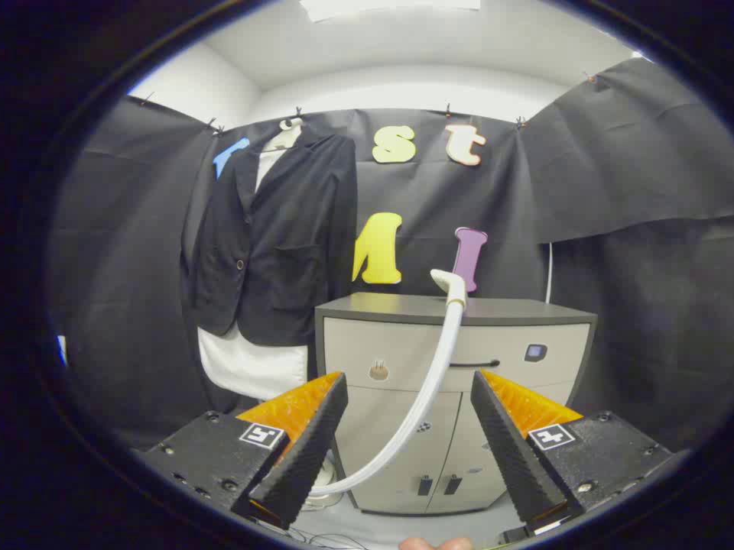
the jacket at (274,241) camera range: 52 cm
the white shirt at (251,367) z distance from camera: 50 cm
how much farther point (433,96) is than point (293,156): 50 cm
